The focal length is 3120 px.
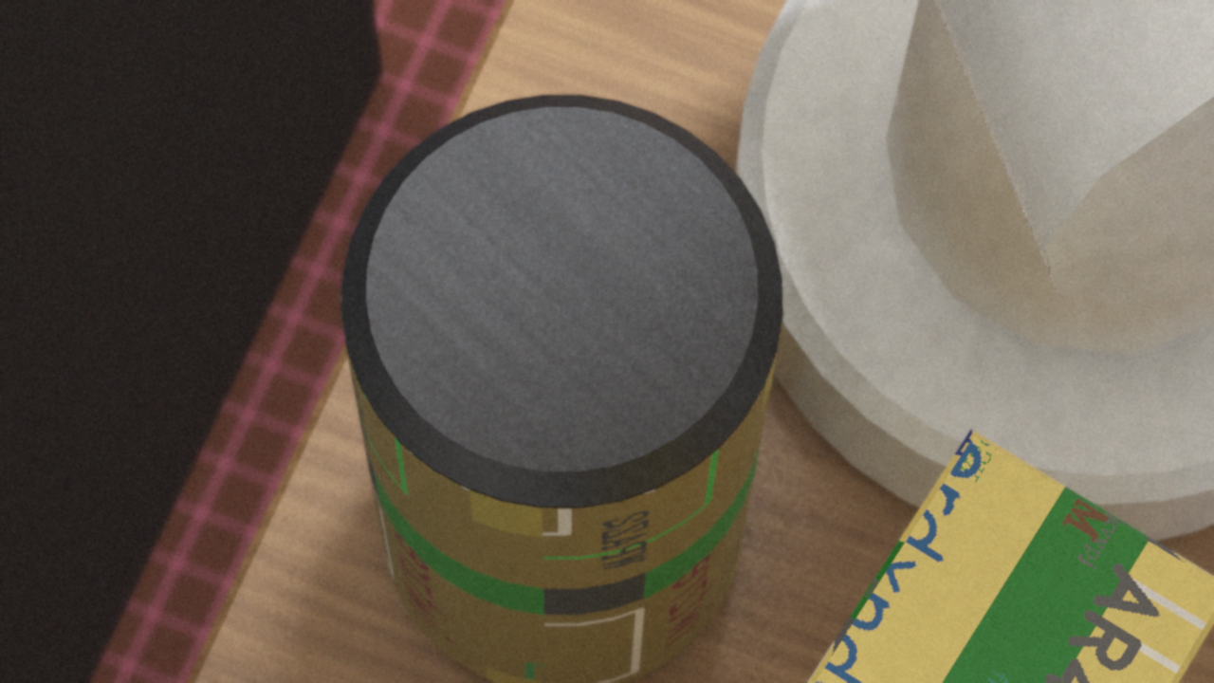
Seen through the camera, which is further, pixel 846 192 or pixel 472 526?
pixel 846 192

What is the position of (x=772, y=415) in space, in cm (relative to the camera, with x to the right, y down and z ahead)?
(3.1, 1.4, 58.3)

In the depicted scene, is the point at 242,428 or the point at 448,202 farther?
the point at 242,428

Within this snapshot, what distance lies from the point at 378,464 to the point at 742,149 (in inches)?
4.48

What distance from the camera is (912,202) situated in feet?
1.79

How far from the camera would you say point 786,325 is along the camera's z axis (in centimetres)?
55.6

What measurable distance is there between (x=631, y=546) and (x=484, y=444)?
0.124 ft

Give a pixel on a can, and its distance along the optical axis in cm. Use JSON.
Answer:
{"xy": [561, 383], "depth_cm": 45.5}

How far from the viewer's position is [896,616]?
14.72 inches

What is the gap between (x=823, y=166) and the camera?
22.15 inches

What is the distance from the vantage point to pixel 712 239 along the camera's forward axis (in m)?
0.46

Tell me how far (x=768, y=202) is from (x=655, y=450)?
118mm

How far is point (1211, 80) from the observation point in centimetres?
39.6

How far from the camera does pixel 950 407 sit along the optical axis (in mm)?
547

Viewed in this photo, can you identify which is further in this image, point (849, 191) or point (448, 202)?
point (849, 191)

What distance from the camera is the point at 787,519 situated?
1.890 ft

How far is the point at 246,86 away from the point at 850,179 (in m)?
0.73

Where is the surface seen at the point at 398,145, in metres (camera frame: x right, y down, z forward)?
(-0.098, -0.092, 1.471)
